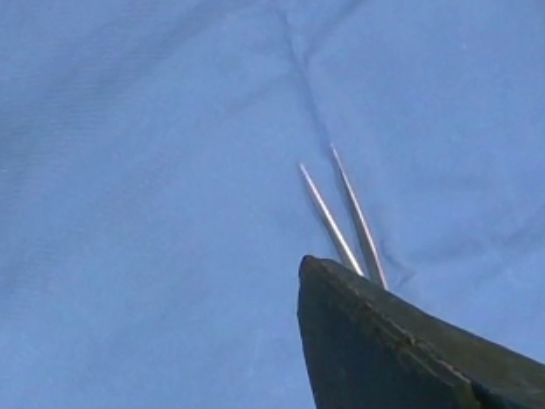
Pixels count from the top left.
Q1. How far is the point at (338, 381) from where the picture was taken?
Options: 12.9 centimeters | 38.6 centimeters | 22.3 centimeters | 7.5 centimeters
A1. 12.9 centimeters

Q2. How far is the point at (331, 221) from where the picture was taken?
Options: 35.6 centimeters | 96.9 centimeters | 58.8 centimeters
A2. 35.6 centimeters

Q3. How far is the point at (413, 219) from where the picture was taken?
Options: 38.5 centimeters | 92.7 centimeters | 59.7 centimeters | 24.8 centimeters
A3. 38.5 centimeters

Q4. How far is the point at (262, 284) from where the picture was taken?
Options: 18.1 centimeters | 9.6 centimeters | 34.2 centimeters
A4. 34.2 centimeters

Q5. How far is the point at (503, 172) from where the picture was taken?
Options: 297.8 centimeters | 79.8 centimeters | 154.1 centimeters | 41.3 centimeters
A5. 41.3 centimeters

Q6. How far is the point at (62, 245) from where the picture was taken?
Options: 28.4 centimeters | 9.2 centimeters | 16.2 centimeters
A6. 28.4 centimeters

